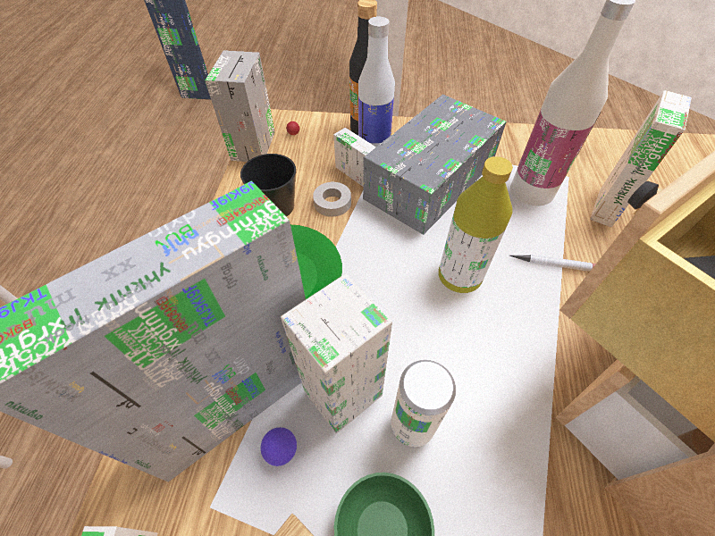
If you measured from the camera, would pixel (360, 156) or pixel (182, 240) be closer? -> pixel (182, 240)
If you measured from the camera, would the bottle at (376, 87) or pixel (15, 500) be closer? -> bottle at (376, 87)
If you measured from the camera, would pixel (184, 197) or the box at (350, 154) be closer? -> box at (350, 154)
If you measured from the camera, would pixel (405, 86) or pixel (375, 364) be closer? -> pixel (375, 364)
What depth would a depth sensor at the camera report for pixel (584, 127)? In mm, please. -> 575
What's the 3D distance the box at (350, 154) to pixel (584, 127)? In mm, please. -> 351
